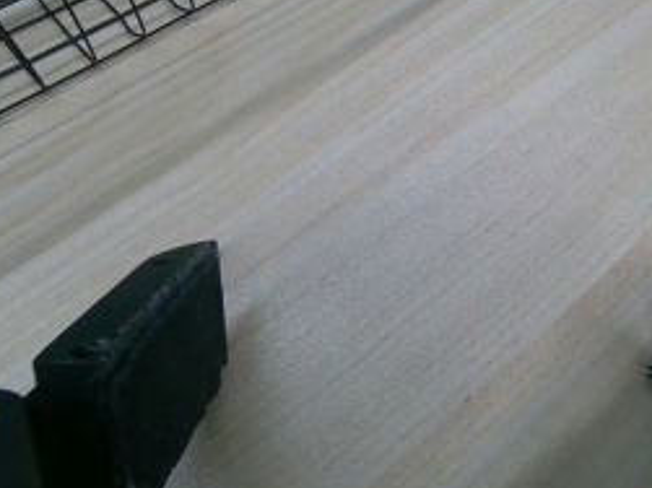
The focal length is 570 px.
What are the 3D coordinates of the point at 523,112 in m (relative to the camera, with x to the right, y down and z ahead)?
(0.047, -0.031, 0.129)

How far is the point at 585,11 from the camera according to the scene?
141mm

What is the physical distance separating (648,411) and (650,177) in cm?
5.2

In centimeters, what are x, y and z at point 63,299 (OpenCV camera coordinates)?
(-5.2, 1.1, 12.0)

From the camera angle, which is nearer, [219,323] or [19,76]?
[219,323]

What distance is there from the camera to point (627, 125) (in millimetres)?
124

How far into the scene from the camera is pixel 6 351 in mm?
116

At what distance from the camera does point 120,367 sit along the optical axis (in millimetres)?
65

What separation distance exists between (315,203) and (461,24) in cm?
6.4

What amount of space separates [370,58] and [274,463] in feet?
0.315

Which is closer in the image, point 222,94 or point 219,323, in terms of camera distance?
point 219,323

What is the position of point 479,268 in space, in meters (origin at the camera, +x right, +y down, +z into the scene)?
(0.031, 0.005, 0.113)

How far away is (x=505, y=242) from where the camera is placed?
0.114 metres

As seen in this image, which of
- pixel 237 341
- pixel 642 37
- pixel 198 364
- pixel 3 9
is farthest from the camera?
pixel 3 9

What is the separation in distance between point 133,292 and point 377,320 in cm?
4.9

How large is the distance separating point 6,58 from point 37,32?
10mm

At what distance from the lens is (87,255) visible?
0.406 feet

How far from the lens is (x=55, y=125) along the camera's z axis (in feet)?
0.459

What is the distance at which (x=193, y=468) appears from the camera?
102 mm

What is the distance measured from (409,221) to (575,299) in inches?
1.47

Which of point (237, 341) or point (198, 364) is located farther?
point (237, 341)

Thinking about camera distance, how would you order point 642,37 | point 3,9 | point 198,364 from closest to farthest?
point 198,364 → point 642,37 → point 3,9

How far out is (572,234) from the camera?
0.114 m
